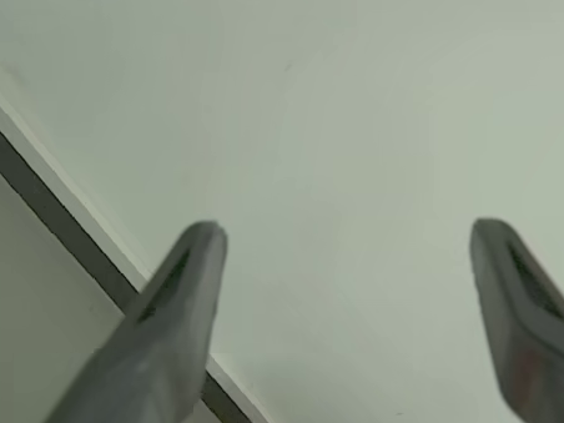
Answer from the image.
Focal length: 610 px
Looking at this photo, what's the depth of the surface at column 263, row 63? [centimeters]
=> roughly 65 cm
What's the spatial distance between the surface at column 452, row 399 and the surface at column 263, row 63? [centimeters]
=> roughly 57 cm
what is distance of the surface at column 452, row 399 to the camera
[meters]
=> roughly 0.90 m
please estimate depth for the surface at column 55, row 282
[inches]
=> roughly 31 in
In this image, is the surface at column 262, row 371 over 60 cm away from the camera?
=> yes
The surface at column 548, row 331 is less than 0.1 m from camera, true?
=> yes
